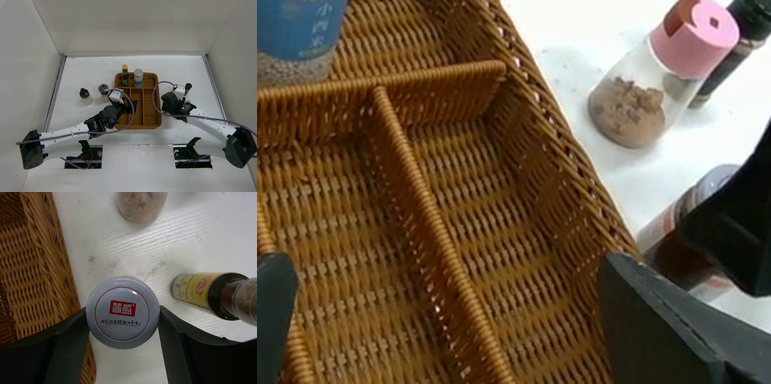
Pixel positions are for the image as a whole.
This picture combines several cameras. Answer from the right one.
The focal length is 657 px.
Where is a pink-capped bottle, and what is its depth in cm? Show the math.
Pixel: (660, 82)
Opposite edges: (605, 136), (724, 7)
Apparent span = √((724 − 605)² + (136 − 7)²) = 176 px
Physical span ≈ 11.7 cm
Depth = focal length × physical span / apparent span = 657 × 11.7 / 176 = 43.7 cm
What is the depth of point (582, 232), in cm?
37.7
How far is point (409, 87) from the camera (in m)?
0.38
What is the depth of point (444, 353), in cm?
34.8
